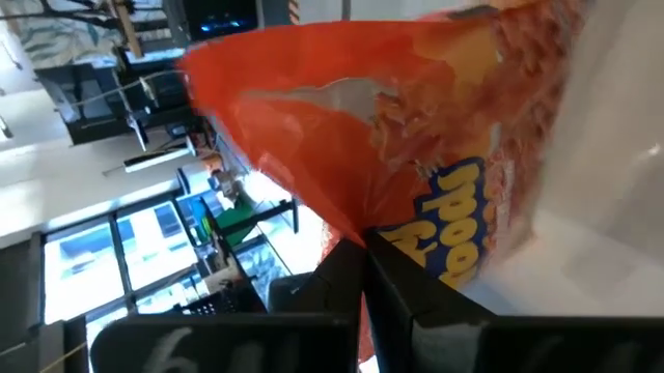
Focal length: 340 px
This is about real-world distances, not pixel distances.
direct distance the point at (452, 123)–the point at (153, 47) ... 9.7ft
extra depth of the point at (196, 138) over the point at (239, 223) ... 6.7ft
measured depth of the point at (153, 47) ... 8.1ft
